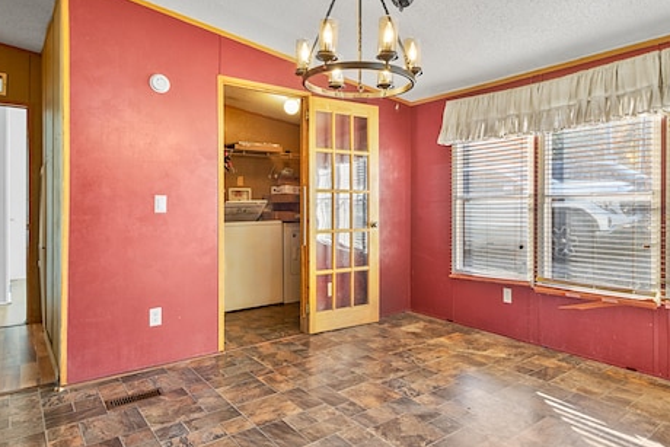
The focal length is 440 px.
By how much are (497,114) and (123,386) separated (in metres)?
3.60

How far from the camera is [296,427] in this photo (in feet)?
7.95

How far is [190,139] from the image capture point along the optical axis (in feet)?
11.3

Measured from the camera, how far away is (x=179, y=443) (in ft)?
7.49

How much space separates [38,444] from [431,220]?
362 centimetres

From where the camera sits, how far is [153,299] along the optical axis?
330cm

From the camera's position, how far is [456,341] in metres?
3.85

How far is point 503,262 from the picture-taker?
4001 mm

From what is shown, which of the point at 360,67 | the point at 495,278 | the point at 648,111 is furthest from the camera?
the point at 495,278

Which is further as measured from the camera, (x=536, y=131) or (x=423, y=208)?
(x=423, y=208)

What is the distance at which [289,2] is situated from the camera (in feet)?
9.66

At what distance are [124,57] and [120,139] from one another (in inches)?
22.6

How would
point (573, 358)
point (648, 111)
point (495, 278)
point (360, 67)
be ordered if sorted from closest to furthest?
point (360, 67) → point (648, 111) → point (573, 358) → point (495, 278)

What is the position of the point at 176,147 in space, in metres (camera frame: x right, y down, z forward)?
(-1.19, -0.58, 3.38)

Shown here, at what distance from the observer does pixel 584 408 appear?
2549mm

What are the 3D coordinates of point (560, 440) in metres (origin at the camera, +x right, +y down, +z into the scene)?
(1.15, 1.11, 2.22)

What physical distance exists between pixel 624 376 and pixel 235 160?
4805 millimetres

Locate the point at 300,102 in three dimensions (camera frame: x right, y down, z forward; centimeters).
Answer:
(-32, -114, 412)

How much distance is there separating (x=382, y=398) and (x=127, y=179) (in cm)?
229

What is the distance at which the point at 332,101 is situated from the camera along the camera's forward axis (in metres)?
4.16

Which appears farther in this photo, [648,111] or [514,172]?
[514,172]

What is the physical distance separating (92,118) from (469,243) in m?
3.37

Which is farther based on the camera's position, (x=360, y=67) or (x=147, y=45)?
(x=147, y=45)
